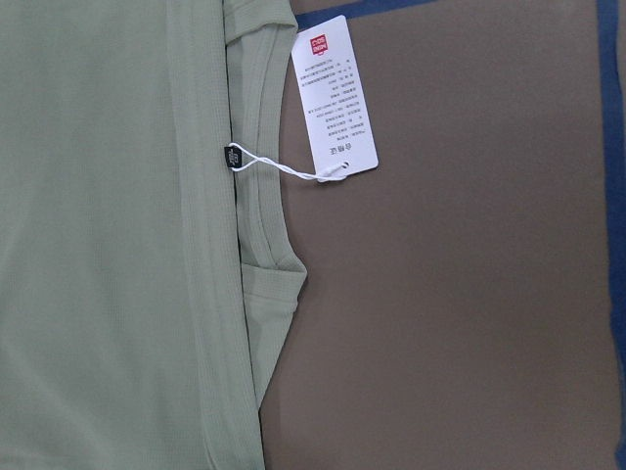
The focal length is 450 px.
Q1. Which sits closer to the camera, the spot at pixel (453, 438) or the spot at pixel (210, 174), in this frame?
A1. The spot at pixel (453, 438).

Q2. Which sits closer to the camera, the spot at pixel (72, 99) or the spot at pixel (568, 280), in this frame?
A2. The spot at pixel (568, 280).

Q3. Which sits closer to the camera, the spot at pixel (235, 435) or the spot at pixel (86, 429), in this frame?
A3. The spot at pixel (235, 435).

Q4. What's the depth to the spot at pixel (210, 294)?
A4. About 30.3 cm.

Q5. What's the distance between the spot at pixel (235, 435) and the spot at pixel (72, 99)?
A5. About 28.2 cm.

